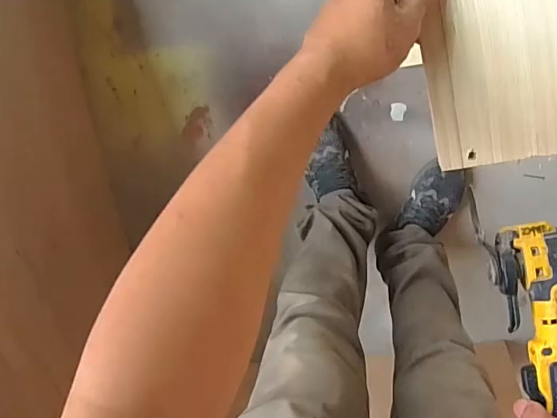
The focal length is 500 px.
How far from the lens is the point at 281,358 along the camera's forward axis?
1.970 ft

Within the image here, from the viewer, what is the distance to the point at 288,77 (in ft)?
0.973

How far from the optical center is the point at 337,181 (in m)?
0.933

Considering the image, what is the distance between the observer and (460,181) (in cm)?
97.5

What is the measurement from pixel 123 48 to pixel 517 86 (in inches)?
33.71

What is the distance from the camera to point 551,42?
13.59 inches

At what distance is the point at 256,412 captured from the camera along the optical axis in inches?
20.43

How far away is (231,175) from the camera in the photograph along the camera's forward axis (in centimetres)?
25.9

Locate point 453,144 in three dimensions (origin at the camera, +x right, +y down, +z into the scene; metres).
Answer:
(0.146, -0.057, 0.400)

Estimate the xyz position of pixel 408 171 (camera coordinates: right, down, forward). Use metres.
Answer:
(0.265, -0.079, 0.996)

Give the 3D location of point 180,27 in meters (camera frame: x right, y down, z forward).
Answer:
(-0.214, -0.372, 0.958)

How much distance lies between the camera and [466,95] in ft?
1.252

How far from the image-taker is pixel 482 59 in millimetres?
365

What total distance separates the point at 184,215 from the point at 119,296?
0.052 m
